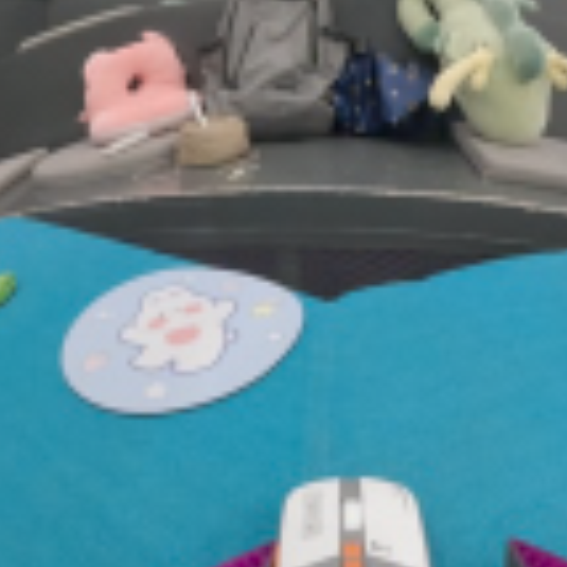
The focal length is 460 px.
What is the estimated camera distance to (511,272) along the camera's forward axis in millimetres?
428

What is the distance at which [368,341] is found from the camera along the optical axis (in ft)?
1.084

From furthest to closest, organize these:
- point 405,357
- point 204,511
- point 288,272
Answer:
point 288,272 > point 405,357 > point 204,511

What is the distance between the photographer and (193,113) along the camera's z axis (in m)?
1.069

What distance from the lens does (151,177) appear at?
847 mm

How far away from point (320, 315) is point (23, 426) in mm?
244

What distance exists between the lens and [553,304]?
36.8 cm

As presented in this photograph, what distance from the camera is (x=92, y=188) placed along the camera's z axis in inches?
32.73

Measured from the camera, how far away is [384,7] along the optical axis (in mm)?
1015

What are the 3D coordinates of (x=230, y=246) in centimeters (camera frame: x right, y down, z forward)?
(-8.7, -6.2, 75.3)

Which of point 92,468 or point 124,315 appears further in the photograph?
point 124,315

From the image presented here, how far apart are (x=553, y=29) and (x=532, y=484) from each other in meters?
1.232

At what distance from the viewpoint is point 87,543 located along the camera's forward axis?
0.644 feet

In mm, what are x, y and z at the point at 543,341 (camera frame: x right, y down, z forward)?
(199, 40, 317)

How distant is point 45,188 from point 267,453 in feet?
2.987

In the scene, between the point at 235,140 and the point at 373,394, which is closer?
the point at 373,394

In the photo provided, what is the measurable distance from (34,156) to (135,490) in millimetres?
1244

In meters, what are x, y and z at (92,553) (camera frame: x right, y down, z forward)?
(-0.106, 0.125, 0.191)

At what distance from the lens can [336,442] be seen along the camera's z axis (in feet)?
0.810

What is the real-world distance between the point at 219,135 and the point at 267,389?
674 millimetres

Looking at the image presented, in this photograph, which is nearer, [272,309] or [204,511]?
[204,511]

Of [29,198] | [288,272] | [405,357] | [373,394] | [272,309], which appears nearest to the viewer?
[373,394]

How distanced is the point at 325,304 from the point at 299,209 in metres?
0.350
